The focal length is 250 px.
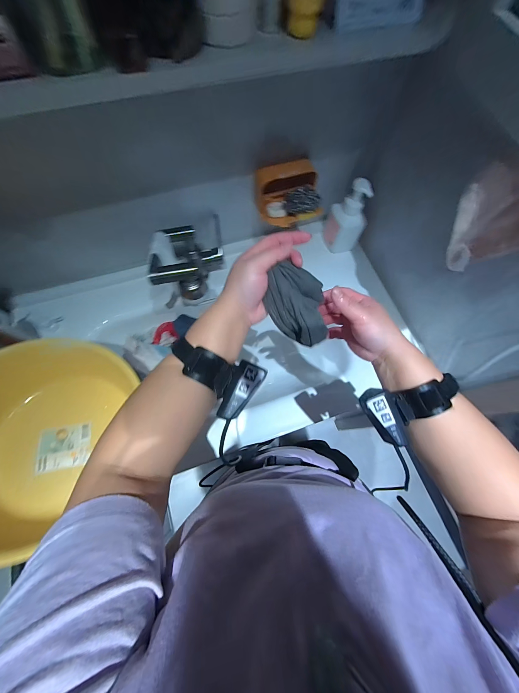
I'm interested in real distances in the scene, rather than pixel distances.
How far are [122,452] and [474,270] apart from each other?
0.574m

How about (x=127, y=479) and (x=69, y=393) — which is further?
(x=69, y=393)

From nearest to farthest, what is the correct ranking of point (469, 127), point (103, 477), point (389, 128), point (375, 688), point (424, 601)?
point (375, 688), point (424, 601), point (103, 477), point (469, 127), point (389, 128)

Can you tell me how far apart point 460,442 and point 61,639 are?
34.9 cm

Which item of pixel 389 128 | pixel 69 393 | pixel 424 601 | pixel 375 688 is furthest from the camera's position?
pixel 69 393

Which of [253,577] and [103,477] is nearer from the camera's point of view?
[253,577]

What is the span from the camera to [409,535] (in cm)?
22.6

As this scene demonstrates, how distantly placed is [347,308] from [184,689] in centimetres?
31.2

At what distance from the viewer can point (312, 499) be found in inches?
9.67

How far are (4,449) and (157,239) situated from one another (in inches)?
19.62

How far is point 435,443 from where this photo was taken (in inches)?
11.12

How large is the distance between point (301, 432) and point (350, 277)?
87.7 cm

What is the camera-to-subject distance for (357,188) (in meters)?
0.552

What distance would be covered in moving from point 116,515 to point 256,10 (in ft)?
1.735

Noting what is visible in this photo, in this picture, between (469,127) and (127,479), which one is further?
(469,127)

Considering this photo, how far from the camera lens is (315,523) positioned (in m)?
0.220

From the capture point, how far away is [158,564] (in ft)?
0.630

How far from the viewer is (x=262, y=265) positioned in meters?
0.269

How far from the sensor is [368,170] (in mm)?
576

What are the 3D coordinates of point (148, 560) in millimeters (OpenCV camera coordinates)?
(-80, 154, 180)

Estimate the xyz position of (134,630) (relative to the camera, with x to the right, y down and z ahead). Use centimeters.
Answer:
(-7.4, 16.8, 14.9)

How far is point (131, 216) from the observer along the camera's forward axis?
0.567 m

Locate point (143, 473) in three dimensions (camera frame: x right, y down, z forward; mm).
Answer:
(-107, 117, 231)
